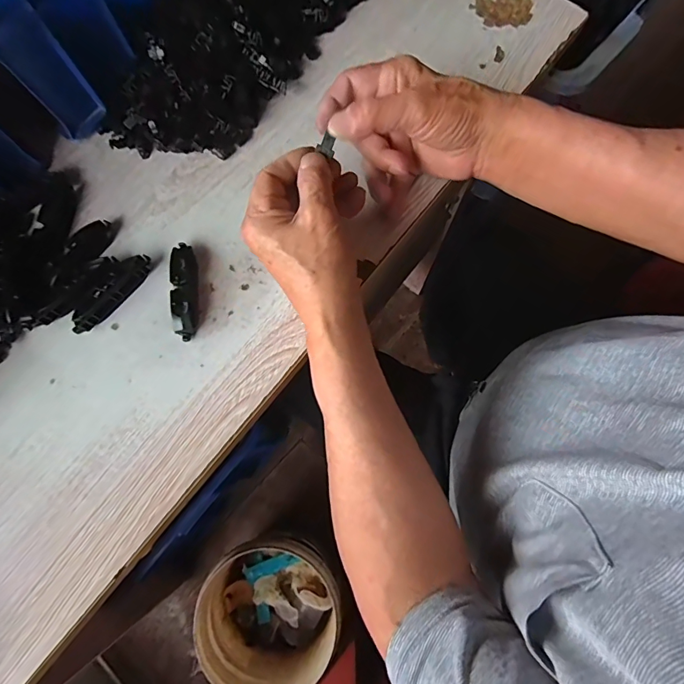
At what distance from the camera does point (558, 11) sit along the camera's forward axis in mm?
411

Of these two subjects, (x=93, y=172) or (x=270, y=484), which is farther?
(x=270, y=484)

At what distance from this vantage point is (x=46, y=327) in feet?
1.172

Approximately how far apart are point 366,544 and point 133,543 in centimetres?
17.5

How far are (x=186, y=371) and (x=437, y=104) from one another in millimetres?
274

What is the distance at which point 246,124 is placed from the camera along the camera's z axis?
38.8 cm

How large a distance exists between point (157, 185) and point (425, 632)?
1.342 ft

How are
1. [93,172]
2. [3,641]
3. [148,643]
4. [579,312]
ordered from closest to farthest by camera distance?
1. [3,641]
2. [93,172]
3. [579,312]
4. [148,643]

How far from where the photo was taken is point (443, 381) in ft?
1.613

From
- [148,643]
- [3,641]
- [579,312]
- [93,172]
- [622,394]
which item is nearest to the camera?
[622,394]

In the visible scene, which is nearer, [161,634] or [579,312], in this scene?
[579,312]

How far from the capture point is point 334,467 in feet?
0.990

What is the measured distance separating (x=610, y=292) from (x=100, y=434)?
664 mm

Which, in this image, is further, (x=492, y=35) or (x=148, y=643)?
(x=148, y=643)

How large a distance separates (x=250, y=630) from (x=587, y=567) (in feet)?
2.864

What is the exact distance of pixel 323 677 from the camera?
0.776 metres

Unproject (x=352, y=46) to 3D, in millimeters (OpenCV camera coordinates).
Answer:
(11, -285, 410)

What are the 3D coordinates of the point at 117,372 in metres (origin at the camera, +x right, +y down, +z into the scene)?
(-0.184, 0.025, 0.349)

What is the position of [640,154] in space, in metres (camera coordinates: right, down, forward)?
(0.198, -0.124, 0.282)

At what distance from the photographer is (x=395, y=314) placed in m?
1.149

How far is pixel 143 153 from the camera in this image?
15.35 inches

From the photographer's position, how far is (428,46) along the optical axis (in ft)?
1.358

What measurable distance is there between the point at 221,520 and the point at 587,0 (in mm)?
1202
